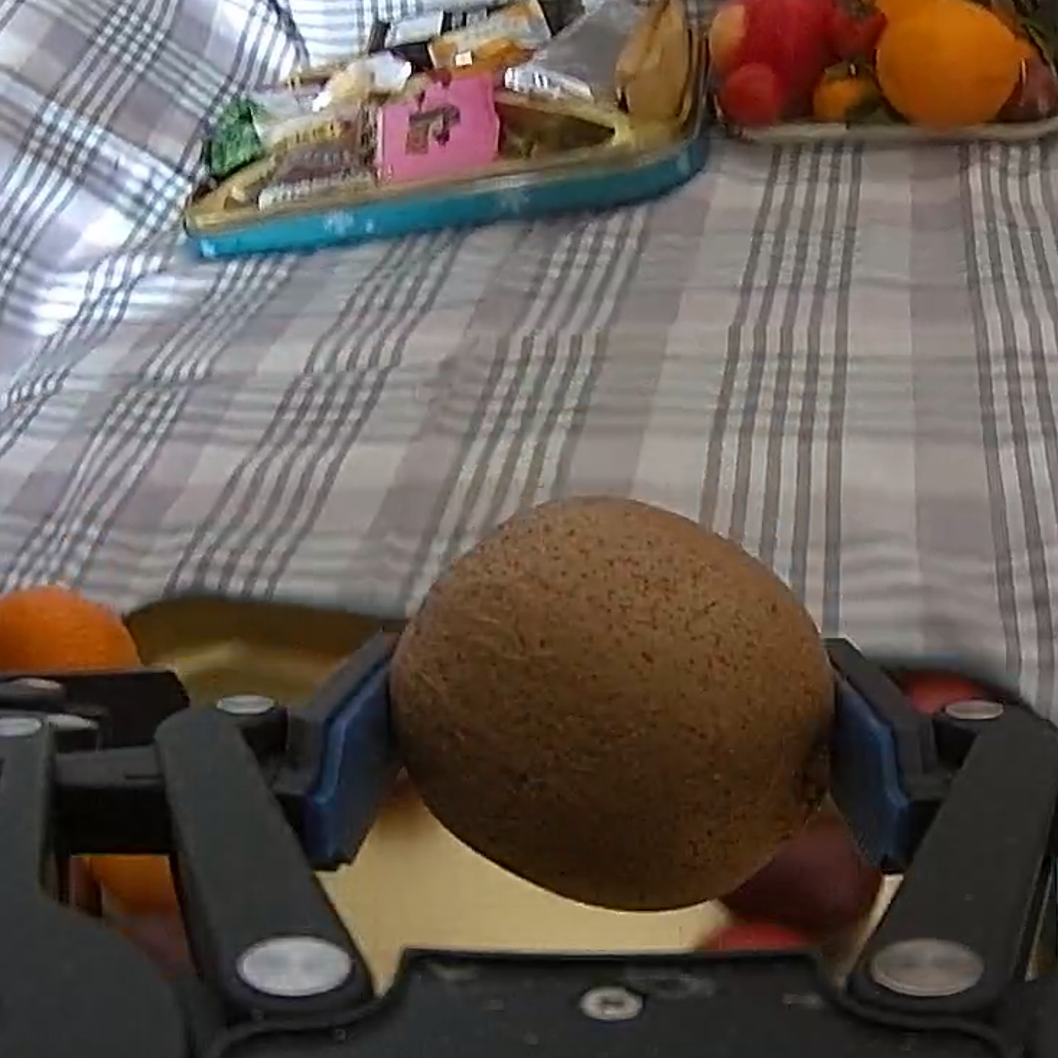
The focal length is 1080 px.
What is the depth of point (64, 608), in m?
0.196
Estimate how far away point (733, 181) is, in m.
0.536
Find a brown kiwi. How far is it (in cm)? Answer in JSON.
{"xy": [614, 702], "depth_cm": 10.7}
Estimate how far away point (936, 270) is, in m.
0.445
